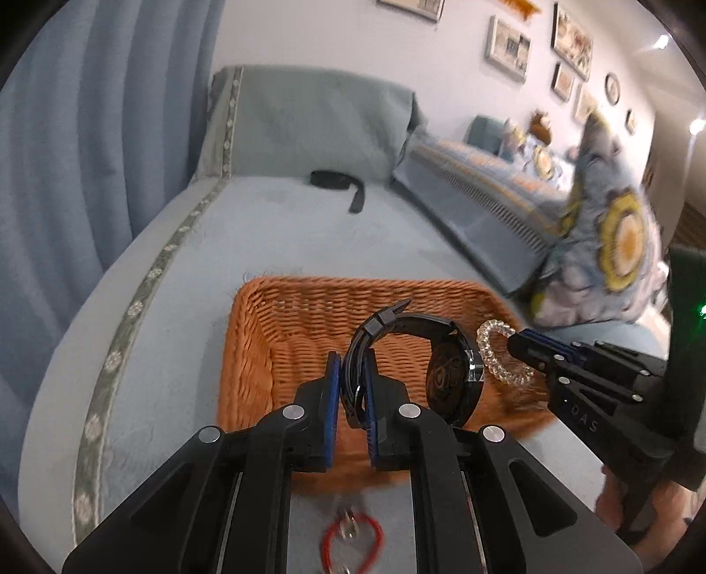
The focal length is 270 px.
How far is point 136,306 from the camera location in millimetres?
274

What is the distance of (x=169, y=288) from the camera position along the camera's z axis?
1.030 ft

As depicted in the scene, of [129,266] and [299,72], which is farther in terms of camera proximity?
[299,72]

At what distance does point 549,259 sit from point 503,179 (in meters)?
0.275

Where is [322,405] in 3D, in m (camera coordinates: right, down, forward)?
(-0.010, 0.037, 0.083)

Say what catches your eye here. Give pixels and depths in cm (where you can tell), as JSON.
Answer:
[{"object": "green pillow", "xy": [309, 118], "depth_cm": 83.1}, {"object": "orange wicker basket", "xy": [282, 326], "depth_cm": 27.1}, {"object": "black watch", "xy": [445, 375], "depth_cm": 12.9}, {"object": "blue curtain", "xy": [88, 132]}, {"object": "red cord bracelet", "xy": [353, 543]}, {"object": "black strap", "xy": [340, 183], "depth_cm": 86.6}]

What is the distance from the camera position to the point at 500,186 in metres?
0.540

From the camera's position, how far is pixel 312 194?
0.744m

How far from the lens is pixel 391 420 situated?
0.253 feet

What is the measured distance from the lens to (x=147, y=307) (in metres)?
0.277

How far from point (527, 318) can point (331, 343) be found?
1.216 feet

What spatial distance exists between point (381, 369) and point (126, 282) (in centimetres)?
39.1

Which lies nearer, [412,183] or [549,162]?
[412,183]

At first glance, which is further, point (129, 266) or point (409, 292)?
point (129, 266)

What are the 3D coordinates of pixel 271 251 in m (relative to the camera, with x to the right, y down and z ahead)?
(-0.134, -0.066, 0.432)

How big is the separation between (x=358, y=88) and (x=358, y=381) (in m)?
1.073

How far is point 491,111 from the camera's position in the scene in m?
1.063

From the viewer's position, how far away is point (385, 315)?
133mm
